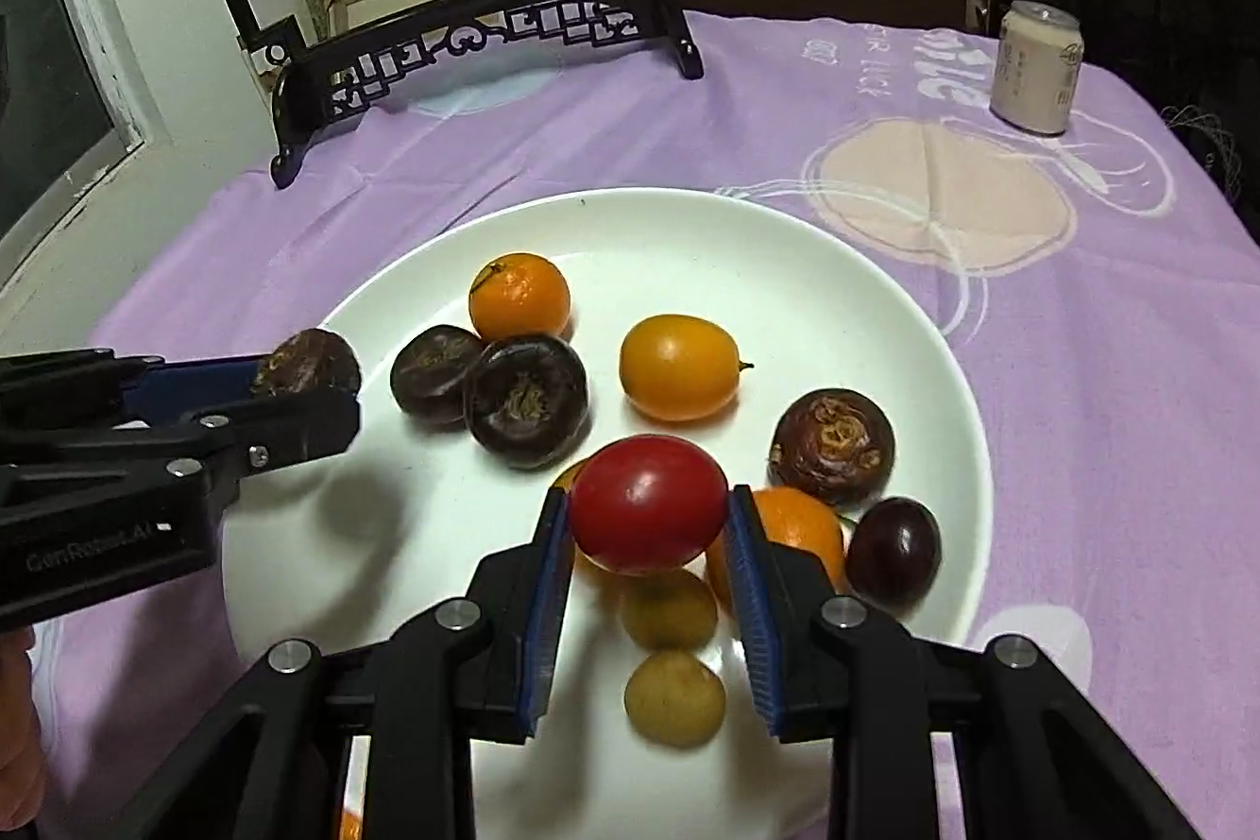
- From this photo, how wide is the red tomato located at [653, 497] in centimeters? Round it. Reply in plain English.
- To grasp the red tomato located at [653, 497], the gripper must open about 3 centimeters.
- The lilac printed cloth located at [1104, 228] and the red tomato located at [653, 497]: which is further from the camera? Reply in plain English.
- Out of the lilac printed cloth located at [1104, 228] and the red tomato located at [653, 497], the one further from the camera is the lilac printed cloth.
